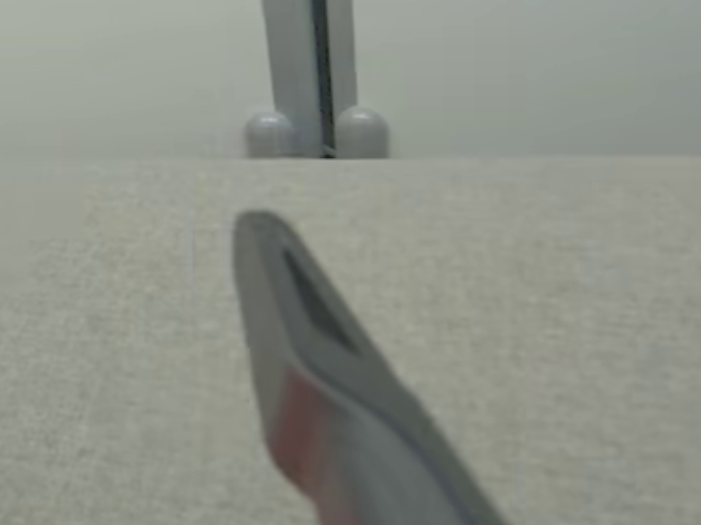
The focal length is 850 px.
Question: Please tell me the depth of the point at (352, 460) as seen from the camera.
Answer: I'd say 0.079 m.

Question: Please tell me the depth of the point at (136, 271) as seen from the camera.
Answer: I'd say 0.330 m.

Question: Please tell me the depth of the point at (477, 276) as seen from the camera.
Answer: I'd say 0.325 m.

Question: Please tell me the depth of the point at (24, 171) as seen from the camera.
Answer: I'd say 0.415 m.

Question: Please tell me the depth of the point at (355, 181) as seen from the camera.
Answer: I'd say 0.390 m.

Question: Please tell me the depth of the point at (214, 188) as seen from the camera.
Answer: I'd say 0.391 m.

